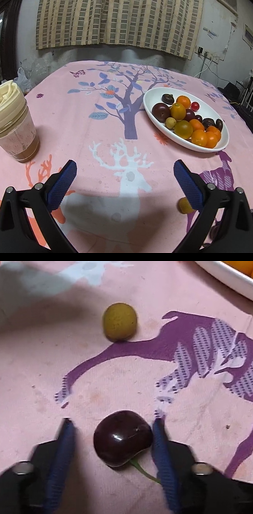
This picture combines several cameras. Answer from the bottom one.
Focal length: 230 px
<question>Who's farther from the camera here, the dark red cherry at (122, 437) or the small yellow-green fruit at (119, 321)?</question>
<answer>The small yellow-green fruit</answer>
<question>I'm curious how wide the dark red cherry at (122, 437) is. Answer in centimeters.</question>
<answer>2.9 cm</answer>
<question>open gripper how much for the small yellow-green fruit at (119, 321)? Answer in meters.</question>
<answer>0.025 m</answer>
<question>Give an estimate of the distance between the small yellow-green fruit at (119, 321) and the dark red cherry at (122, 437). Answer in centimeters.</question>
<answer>8.2 cm</answer>
